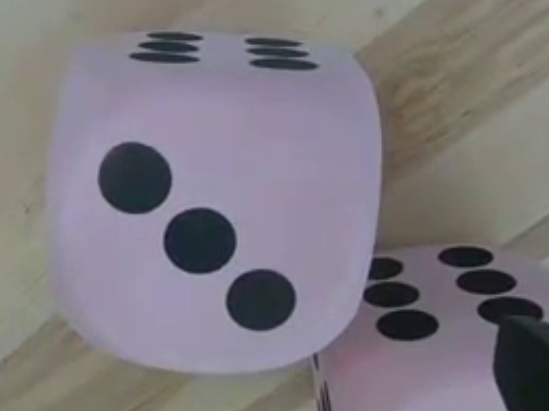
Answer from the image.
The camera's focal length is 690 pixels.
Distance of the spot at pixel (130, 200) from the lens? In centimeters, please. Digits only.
15.6
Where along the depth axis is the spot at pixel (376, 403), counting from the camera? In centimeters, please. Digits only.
19.0
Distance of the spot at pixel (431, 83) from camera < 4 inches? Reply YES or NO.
NO
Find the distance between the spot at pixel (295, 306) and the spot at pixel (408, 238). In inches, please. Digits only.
3.8
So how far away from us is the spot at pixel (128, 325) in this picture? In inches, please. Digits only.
6.6
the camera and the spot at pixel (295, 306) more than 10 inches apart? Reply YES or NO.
NO
